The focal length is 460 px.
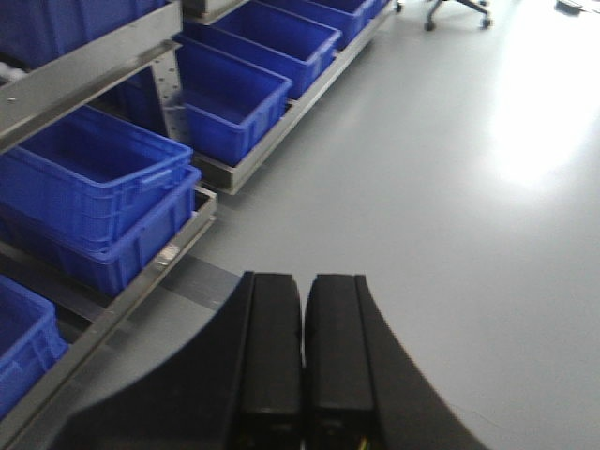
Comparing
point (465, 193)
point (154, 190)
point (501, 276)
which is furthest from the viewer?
point (465, 193)

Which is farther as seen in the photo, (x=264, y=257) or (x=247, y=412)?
(x=264, y=257)

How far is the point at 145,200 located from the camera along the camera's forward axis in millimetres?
1034

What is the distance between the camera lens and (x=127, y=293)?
107.6 centimetres

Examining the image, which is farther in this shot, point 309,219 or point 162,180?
point 309,219

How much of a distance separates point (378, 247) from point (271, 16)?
3.516 feet

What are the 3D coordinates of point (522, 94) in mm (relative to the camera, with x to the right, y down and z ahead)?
(1113, -526, 2218)

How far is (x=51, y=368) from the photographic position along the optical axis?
0.907m

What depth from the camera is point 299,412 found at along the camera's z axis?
0.259 feet

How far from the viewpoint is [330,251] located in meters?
1.492

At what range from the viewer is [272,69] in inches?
67.66

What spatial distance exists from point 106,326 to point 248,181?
84.3 cm

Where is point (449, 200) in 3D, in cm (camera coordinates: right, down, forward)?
(57.8, -1.5, 167.0)

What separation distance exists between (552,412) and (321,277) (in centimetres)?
127.8

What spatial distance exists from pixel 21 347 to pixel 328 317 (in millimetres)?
864

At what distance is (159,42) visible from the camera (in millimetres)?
1004

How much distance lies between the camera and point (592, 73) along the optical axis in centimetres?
241.9

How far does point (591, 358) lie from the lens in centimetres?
122.1

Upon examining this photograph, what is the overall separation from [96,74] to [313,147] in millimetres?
1197

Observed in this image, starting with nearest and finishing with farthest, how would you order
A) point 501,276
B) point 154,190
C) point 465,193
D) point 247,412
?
point 247,412 < point 154,190 < point 501,276 < point 465,193

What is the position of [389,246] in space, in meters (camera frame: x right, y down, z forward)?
(0.329, 0.136, 1.510)

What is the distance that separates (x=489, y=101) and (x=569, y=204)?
0.713m

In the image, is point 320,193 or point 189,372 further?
point 320,193
